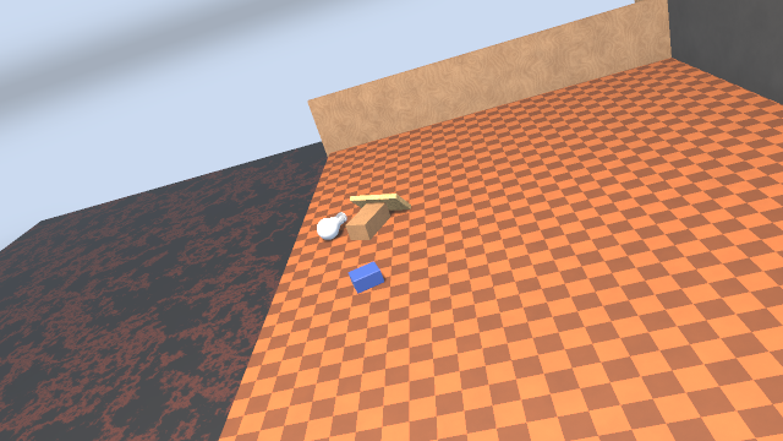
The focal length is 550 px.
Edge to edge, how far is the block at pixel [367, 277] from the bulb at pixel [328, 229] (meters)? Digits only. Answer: 0.22
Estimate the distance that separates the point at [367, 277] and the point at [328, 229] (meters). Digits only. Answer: 0.26
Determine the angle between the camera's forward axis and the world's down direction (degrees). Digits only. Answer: 65
